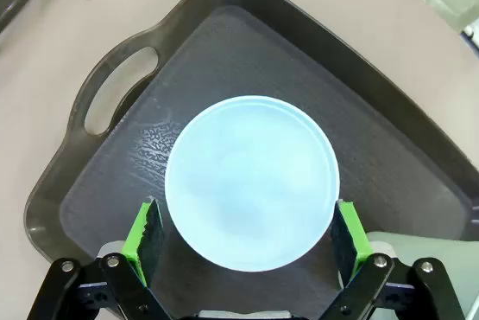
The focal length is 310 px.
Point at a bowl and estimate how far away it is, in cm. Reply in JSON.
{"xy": [253, 181], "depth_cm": 19.4}
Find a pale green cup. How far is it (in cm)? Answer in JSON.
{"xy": [472, 261], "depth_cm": 11.6}
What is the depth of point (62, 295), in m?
0.075
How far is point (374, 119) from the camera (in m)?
0.267
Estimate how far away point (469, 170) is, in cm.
25.8
